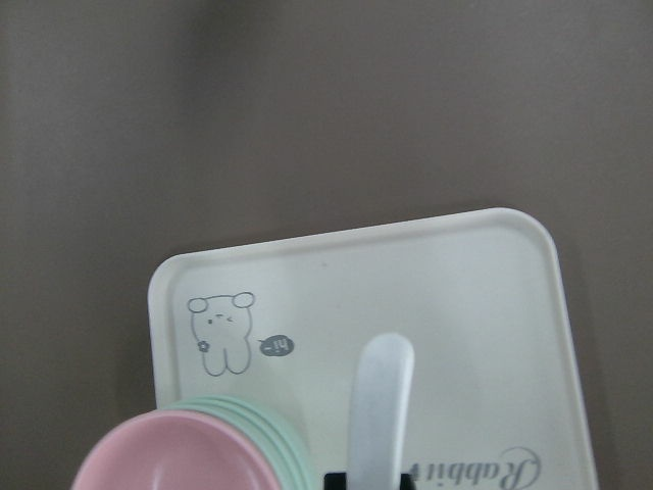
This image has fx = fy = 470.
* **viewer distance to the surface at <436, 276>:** 322 millimetres
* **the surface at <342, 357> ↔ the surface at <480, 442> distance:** 105 millimetres
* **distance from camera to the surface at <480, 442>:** 304 millimetres
